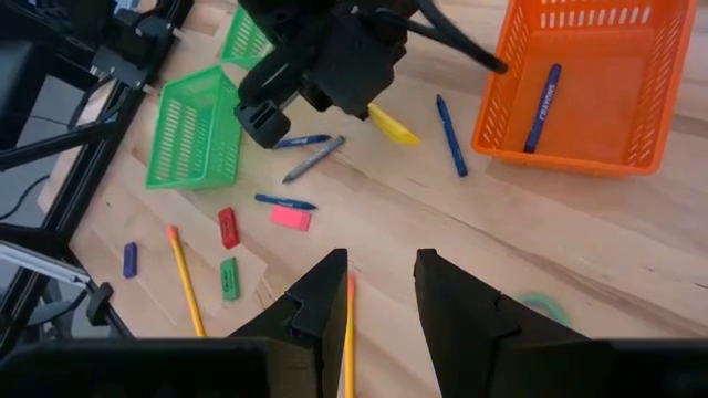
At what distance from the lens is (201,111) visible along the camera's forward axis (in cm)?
52.2

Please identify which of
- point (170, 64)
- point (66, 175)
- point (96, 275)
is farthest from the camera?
point (66, 175)

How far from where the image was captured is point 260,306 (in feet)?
1.30

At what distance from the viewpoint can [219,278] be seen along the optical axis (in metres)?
0.43

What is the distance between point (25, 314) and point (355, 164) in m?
0.67

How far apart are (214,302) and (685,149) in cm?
46.8

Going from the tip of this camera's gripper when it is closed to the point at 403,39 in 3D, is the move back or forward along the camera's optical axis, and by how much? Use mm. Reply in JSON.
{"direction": "forward", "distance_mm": 140}

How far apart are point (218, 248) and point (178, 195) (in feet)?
0.40

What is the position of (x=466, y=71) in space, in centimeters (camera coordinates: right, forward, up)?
(11.2, 34.8, 12.8)

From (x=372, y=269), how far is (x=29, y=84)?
951 mm

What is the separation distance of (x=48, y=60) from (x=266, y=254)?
84.3 cm

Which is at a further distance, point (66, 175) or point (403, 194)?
point (66, 175)

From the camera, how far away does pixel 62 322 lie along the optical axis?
1317 mm

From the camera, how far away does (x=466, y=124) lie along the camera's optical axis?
33.5 centimetres

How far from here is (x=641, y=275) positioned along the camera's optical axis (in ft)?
0.81

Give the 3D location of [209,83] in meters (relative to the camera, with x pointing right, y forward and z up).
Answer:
(-0.187, 0.471, 0.157)

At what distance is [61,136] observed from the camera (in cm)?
55.9

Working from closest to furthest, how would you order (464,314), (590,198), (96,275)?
(464,314) < (590,198) < (96,275)

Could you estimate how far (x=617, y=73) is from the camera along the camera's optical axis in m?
0.28

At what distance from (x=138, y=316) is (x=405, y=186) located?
0.41 meters

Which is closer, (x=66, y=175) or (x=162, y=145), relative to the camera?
(x=162, y=145)

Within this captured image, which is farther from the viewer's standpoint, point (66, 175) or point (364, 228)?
point (66, 175)

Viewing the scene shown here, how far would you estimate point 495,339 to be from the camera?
0.06m

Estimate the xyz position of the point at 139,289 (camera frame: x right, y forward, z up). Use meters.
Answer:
(-0.298, 0.502, -0.123)

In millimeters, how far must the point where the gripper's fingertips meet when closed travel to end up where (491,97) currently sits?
218

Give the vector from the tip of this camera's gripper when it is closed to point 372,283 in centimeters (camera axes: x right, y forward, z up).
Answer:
(0.9, 23.1, -5.9)

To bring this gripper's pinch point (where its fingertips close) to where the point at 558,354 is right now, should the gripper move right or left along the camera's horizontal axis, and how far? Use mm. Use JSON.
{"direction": "right", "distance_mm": 16}
